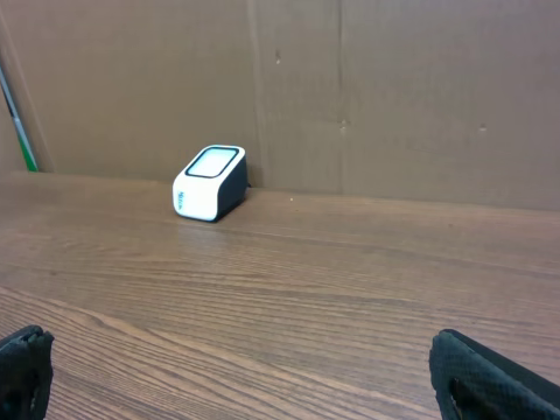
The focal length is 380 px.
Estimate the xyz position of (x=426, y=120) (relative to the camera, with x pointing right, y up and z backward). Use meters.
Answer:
(0.210, 0.129, -0.562)

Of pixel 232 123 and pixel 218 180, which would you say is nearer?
pixel 218 180

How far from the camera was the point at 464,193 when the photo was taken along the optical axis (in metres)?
0.585

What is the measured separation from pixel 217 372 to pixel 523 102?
1.643ft

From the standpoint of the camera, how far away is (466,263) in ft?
1.483

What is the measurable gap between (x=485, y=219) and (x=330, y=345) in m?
0.324

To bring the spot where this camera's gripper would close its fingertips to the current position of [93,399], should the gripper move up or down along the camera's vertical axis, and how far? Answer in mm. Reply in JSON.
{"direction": "down", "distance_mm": 125}

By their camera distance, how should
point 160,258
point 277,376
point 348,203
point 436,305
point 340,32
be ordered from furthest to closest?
1. point 348,203
2. point 340,32
3. point 160,258
4. point 436,305
5. point 277,376

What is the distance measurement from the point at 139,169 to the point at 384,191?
1.718 ft

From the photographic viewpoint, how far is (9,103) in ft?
3.061

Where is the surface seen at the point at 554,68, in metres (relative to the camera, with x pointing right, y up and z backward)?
(0.336, 0.174, -0.488)

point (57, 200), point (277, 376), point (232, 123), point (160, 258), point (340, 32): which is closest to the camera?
point (277, 376)

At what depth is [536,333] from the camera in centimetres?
34.9

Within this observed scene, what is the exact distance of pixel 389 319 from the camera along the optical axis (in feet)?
1.228

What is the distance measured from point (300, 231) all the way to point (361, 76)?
0.247 m

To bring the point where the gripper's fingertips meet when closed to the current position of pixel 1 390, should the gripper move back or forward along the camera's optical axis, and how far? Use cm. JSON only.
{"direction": "back", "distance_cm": 2.8}

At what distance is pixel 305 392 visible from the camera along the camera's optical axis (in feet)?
0.998

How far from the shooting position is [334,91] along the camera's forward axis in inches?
23.30

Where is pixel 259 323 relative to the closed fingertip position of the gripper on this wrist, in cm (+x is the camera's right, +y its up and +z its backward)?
(-1.3, -7.9, -28.3)

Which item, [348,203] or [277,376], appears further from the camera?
[348,203]

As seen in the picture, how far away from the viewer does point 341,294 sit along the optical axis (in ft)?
1.356

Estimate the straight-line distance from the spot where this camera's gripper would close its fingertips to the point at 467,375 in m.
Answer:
0.050

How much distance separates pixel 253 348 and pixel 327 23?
18.08 inches

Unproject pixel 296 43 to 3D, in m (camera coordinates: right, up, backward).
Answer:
(0.025, 0.255, -0.582)

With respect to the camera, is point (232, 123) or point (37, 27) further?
point (37, 27)

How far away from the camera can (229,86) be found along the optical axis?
25.73 inches

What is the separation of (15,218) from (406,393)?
27.80 inches
